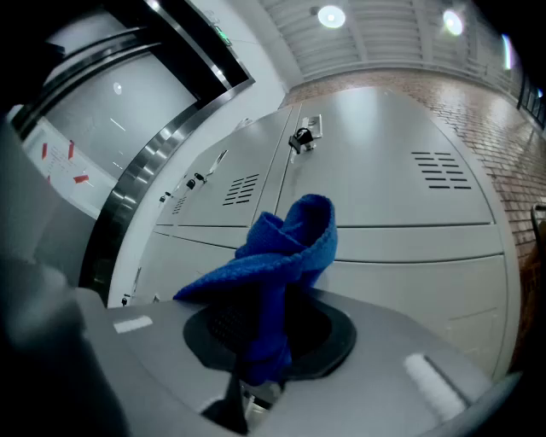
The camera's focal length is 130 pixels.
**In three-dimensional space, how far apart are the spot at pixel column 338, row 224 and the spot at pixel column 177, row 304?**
The distance is about 13.4 cm.

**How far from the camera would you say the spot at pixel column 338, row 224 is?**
It's roughly 11.5 cm from the lens.

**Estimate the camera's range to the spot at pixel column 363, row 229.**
Approximately 10.1 cm.

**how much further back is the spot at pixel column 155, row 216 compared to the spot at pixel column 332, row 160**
The gap is 32.0 cm.

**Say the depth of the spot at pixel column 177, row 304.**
Its depth is about 4.8 cm.

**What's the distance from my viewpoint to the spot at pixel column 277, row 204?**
I'd estimate 16.5 cm.

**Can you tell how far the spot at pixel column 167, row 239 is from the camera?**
Close to 29.8 cm.

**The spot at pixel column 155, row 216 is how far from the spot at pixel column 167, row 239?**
About 31.8 cm.

